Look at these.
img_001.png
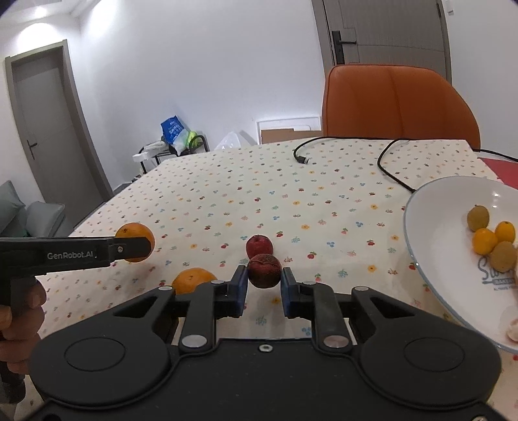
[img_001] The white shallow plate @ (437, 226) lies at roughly 18 cm from the camera.
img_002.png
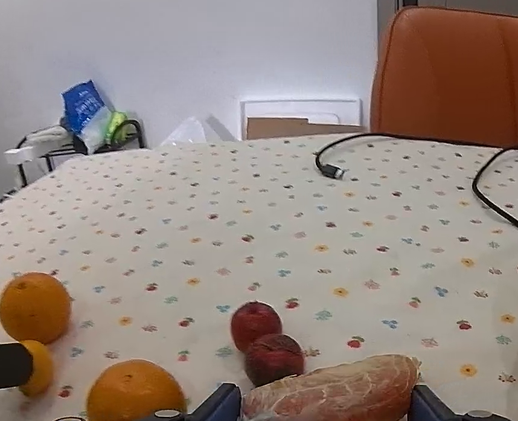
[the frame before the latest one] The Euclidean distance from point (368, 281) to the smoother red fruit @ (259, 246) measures 10 cm.
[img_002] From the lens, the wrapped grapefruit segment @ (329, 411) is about 12 cm away.
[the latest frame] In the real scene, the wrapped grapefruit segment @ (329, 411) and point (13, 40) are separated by 240 cm, point to point.
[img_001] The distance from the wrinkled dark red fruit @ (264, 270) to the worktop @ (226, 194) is 22 cm.
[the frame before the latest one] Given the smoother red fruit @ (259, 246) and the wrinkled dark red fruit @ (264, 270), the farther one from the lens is the smoother red fruit.
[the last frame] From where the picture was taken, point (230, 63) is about 172 cm away.
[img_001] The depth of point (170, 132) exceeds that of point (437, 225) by 154 cm.
